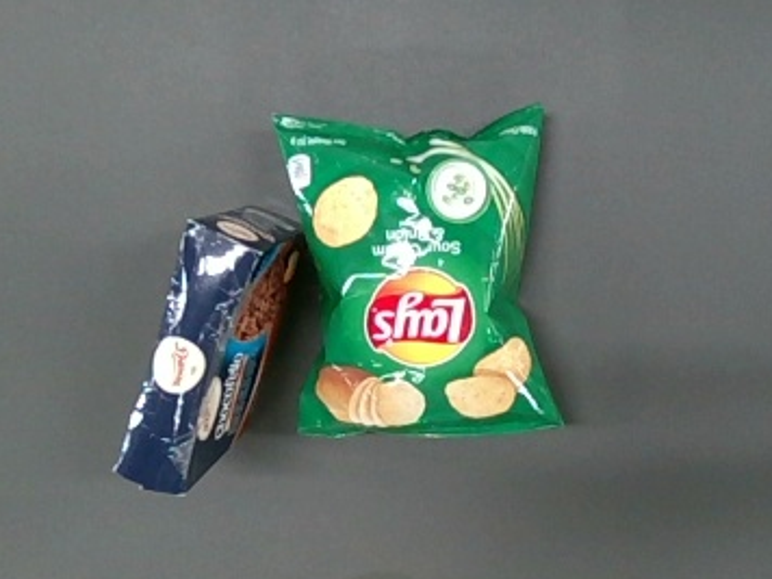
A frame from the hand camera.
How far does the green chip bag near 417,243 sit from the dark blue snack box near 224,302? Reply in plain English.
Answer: The real-world distance between the dark blue snack box near 224,302 and the green chip bag near 417,243 is approximately 114 millimeters.
